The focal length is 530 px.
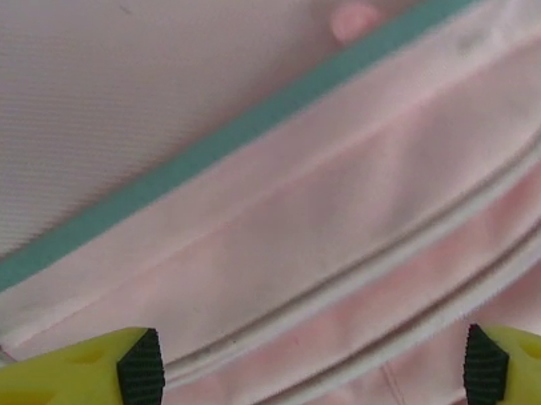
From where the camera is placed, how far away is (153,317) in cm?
18.7

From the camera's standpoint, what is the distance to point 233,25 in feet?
0.589

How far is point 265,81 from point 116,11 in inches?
2.27

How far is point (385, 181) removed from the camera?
0.572 feet

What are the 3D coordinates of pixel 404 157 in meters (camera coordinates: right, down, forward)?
(0.045, -0.015, 0.174)

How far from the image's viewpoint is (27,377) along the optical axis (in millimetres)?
78

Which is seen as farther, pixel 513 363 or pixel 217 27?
pixel 217 27

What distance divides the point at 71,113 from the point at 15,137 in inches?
0.79

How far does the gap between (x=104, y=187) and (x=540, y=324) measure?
0.164 metres

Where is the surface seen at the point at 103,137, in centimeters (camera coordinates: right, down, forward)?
(-5.6, -2.2, 18.0)

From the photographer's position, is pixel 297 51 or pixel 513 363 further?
pixel 297 51

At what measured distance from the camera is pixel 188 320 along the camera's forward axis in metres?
0.187

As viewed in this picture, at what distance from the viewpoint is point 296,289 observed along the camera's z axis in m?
0.184

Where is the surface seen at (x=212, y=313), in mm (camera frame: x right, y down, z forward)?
(-20, 38, 187)

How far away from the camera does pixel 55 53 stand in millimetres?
180

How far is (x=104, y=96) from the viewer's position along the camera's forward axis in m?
0.180

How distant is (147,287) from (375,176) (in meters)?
0.087

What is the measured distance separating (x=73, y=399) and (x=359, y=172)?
12.3 cm

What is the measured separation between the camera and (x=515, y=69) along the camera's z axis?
168mm

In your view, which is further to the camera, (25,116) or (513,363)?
(25,116)

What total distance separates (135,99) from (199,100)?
0.071ft
